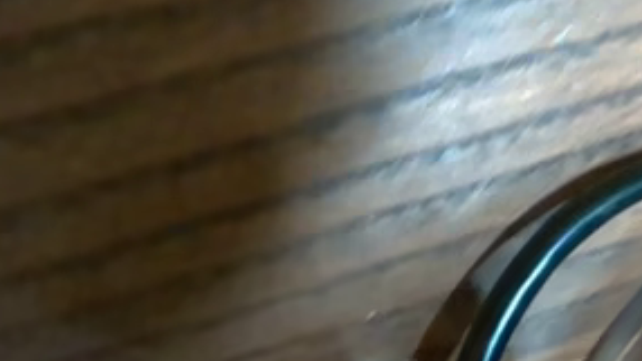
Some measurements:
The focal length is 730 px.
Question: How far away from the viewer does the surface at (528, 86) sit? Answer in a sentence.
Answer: From the lens, the surface at (528, 86) is about 8.3 cm away.

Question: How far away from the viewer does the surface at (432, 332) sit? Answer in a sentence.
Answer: From the lens, the surface at (432, 332) is about 9.1 cm away.

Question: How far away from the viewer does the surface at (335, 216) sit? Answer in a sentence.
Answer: From the lens, the surface at (335, 216) is about 8.5 cm away.

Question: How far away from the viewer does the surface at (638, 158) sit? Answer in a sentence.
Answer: From the lens, the surface at (638, 158) is about 8.7 cm away.

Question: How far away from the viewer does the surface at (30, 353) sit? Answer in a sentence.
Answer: From the lens, the surface at (30, 353) is about 8.6 cm away.

